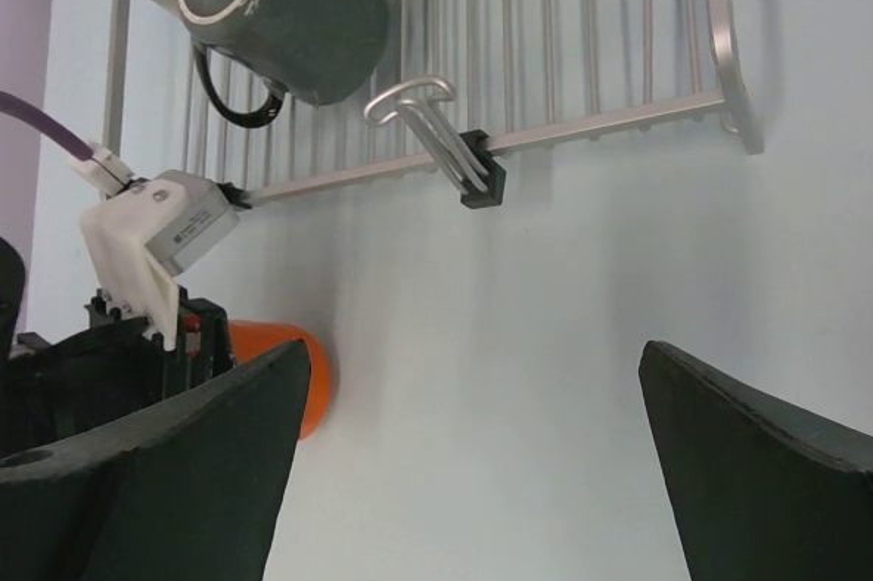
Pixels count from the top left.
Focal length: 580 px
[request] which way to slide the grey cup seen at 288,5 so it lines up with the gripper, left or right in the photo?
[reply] right
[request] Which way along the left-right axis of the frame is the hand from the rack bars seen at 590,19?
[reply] left
